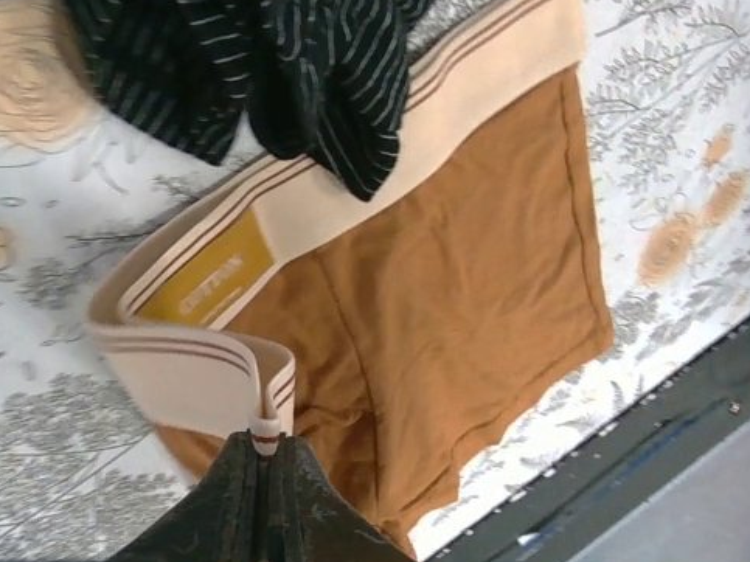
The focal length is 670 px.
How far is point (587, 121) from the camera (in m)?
0.280
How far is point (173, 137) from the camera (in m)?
0.196
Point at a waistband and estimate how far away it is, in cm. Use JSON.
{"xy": [208, 376], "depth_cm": 16.3}
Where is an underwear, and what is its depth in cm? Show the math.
Location: (326, 317)
Edges: (182, 461), (589, 181)
Span in pixels = √((589 − 182)² + (461 − 181)²) = 494 px
Physical span ≈ 21.5 cm
Distance = focal length × physical span ÷ span in pixels = 670 × 21.5 ÷ 494 = 29.2 cm
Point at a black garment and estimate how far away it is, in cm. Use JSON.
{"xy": [171, 41], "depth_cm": 18.1}
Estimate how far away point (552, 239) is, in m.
0.304
